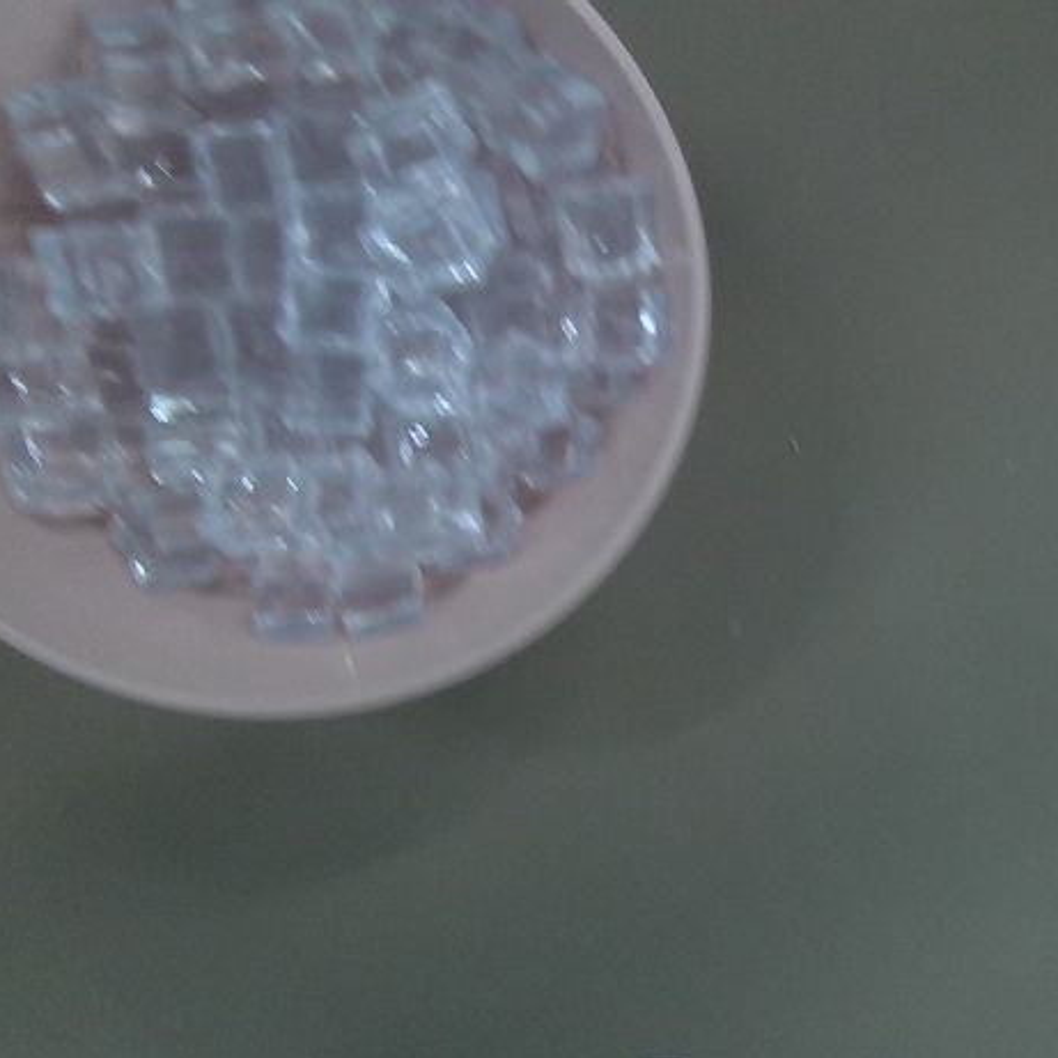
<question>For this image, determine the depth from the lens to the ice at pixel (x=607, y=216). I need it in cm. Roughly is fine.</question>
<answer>27 centimeters</answer>
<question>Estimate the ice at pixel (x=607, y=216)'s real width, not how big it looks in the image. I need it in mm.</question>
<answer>25 millimeters</answer>
